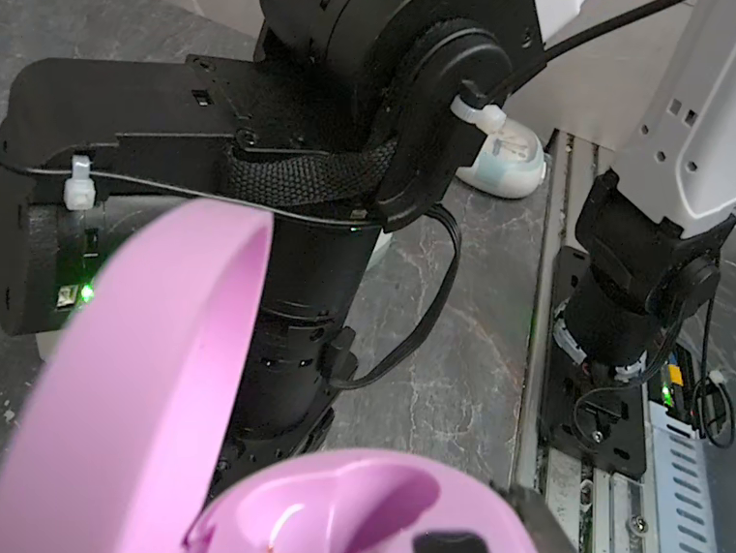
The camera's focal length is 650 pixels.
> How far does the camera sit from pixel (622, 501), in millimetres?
436 millimetres
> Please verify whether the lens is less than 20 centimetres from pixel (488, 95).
yep
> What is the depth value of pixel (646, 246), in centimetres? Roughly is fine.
42 centimetres
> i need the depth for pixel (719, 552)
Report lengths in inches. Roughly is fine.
17 inches
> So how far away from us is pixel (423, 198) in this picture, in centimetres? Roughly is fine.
19 centimetres
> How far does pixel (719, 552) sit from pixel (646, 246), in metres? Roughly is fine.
0.18 metres
